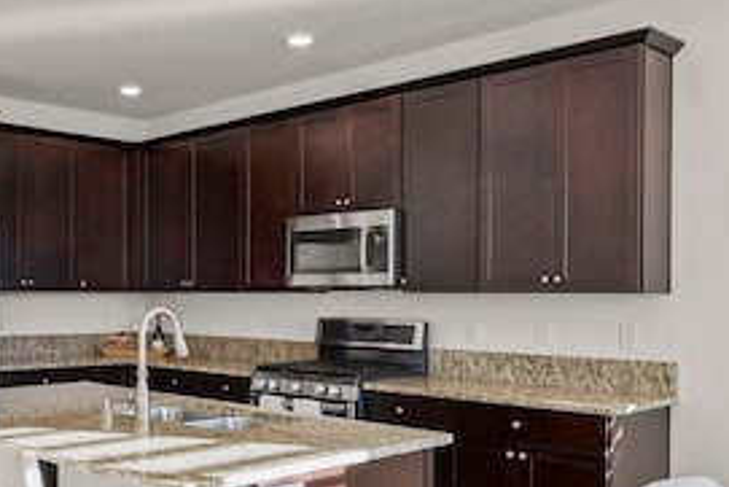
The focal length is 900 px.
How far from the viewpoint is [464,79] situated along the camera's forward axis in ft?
14.9

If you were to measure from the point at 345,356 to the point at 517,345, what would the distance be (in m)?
1.06

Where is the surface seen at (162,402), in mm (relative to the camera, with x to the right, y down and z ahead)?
(-745, 587, 3218)

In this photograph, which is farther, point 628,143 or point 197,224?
point 197,224

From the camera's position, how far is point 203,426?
9.06 feet

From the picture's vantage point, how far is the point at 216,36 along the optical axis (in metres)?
4.58

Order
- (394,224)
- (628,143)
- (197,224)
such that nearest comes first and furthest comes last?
1. (628,143)
2. (394,224)
3. (197,224)

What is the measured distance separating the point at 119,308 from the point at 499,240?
3.20 metres

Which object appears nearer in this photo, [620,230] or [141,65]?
[620,230]

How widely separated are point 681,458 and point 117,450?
9.10 feet

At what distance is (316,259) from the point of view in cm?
513

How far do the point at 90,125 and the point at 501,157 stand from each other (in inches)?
127

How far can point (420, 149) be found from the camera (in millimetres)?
4720

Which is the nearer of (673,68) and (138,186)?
(673,68)

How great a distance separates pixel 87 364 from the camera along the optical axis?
229 inches

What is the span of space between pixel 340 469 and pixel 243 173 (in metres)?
3.39

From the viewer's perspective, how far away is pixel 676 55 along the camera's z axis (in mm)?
4244

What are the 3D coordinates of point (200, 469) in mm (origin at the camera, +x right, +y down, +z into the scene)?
(-389, 538, 2076)

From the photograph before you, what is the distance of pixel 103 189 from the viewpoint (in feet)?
19.7

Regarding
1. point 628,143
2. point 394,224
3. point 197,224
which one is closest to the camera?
point 628,143

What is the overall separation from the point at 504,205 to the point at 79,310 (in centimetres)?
329

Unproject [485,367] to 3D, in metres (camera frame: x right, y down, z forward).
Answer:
(0.59, 0.64, 4.76)

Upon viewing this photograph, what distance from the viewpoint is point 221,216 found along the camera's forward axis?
5692 millimetres
